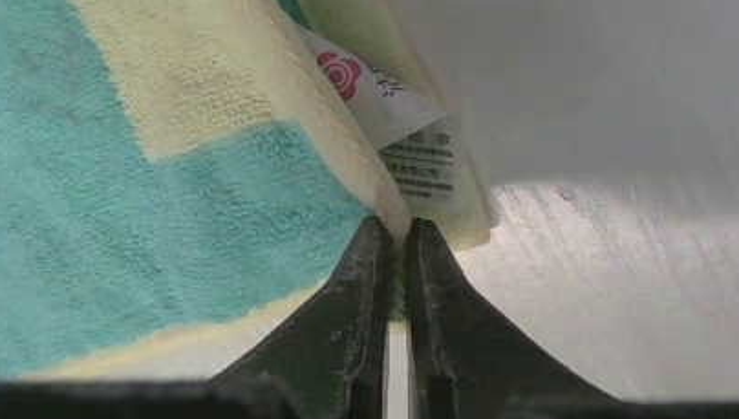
How long would a straight line from the spot at (573, 315) to the spot at (214, 172) be, in centimetres? Answer: ~8.1cm
What depth does the camera see the spot at (591, 216) at, in centimetres? Answer: ~14.8cm
What's the depth to the spot at (573, 315), in centimetres? Answer: ~16.2cm
From where this photo was taken, how far away is the spot at (580, 385), in centimetres? Answer: ~7.9cm
Which has the larger distance to the camera, the spot at (619, 130) or the spot at (214, 172)? Answer: the spot at (214, 172)
